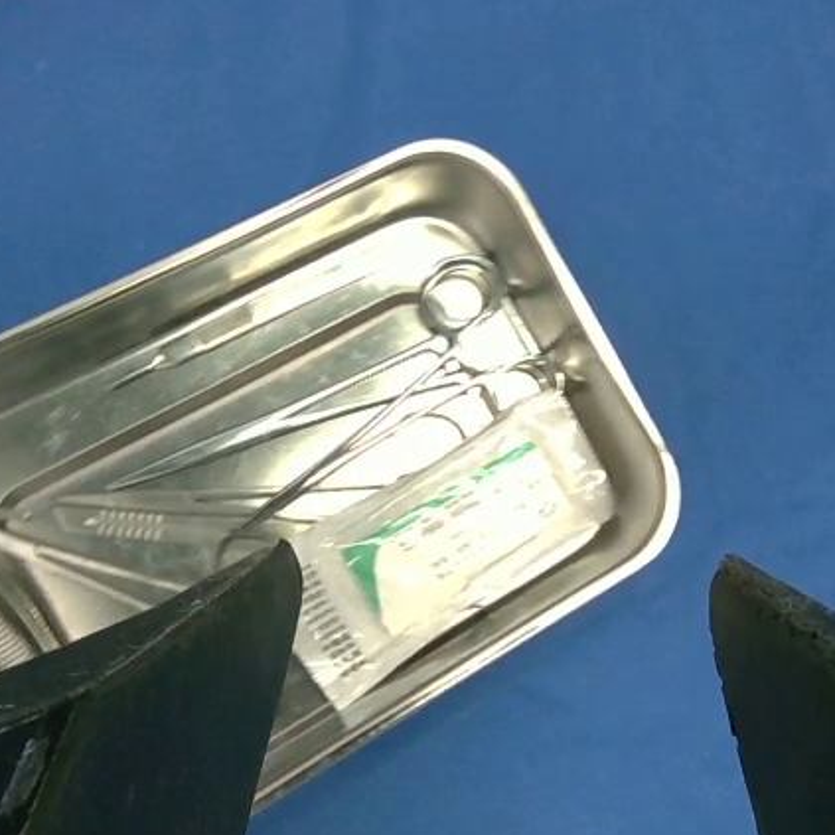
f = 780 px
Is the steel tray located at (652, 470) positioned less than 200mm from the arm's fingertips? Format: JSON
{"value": true}
